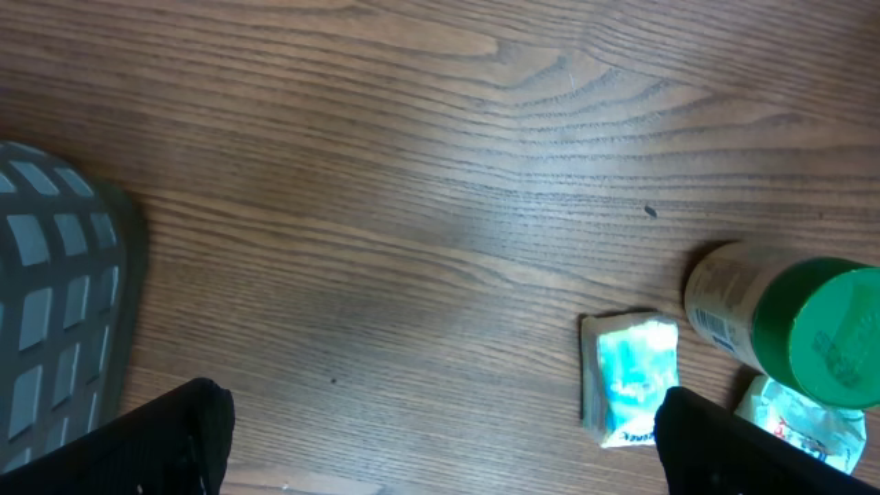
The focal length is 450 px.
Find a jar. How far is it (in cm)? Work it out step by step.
Position in the image: (780, 301)
Endpoints: (776, 378), (801, 252)
Size in the image = sqrt((801 - 776)**2 + (378 - 252)**2) = 128 px
True size ~ 6.1 cm
Distance = focal length * true size / size in the image = 450 * 6.1 / 128 = 21.4 cm
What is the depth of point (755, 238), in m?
0.272
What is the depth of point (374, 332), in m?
0.274
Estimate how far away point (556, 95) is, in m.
0.256
